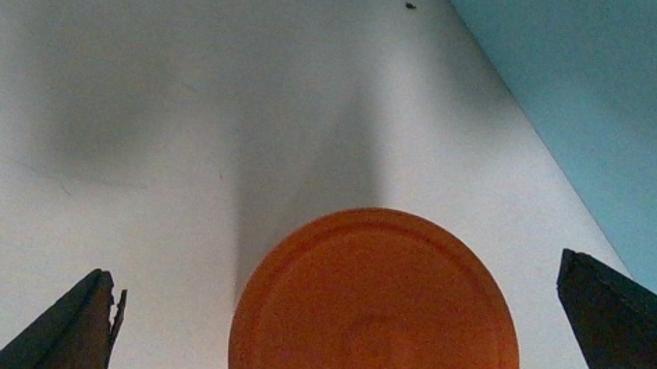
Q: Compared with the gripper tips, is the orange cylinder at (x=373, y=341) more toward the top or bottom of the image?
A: bottom
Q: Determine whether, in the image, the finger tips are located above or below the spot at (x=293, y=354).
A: above
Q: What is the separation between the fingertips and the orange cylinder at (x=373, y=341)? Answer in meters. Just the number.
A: 0.019
